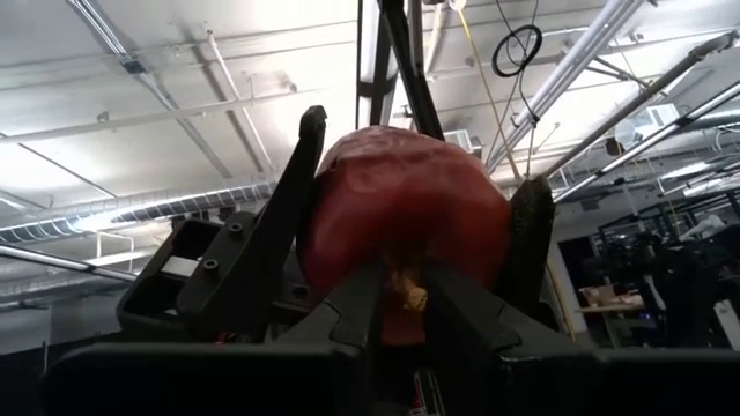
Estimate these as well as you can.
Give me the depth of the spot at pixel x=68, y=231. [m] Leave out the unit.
3.9

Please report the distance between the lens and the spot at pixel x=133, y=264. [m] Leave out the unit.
4.6

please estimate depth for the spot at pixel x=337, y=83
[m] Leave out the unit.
3.0

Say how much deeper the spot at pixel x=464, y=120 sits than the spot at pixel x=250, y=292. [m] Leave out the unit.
3.8

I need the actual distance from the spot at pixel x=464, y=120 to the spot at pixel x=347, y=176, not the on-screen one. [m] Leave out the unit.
4.0

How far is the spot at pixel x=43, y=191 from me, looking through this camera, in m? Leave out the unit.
3.6

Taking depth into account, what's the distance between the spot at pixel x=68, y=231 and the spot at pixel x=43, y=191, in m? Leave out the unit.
0.5

